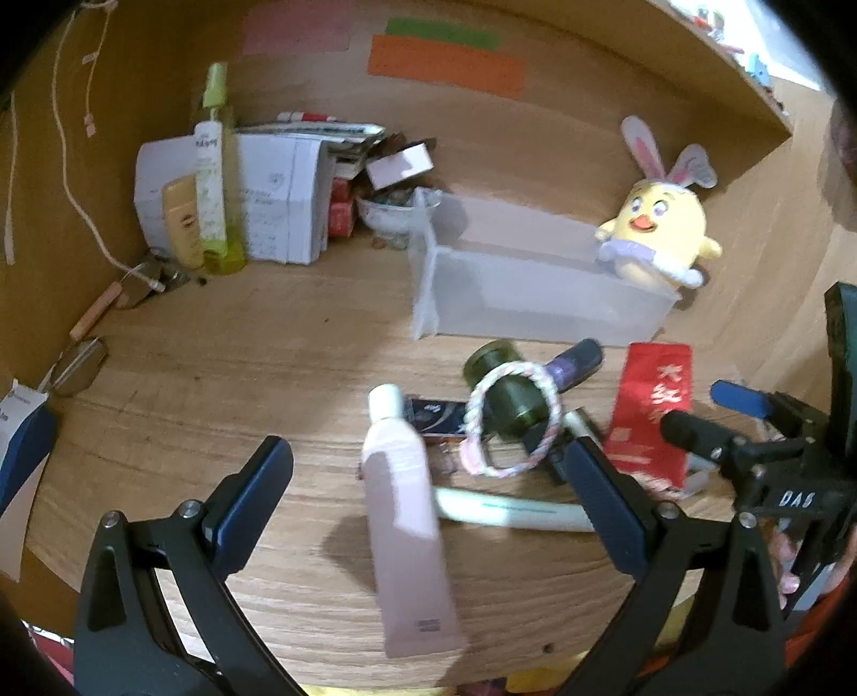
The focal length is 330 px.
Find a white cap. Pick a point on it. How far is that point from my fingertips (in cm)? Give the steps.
Where the fingertips would meet: at (427, 432), depth ≈ 13.1 cm
White cap: at (385, 400), depth ≈ 18.2 cm
Forward = object depth − fingertip depth = 18.2 − 13.1 = 5.1 cm
Right of the fingertips ≈ -2.4 cm
Down from the fingertips ≈ -0.5 cm
Total distance = √(forward² + right² + down²) = √(5.1² + (-2.4)² + (-0.5)²) = 5.7 cm
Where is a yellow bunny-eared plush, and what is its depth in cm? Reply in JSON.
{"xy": [662, 216], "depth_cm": 33.9}
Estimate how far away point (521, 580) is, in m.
0.129
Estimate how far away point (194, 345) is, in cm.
21.1
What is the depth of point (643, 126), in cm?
33.3
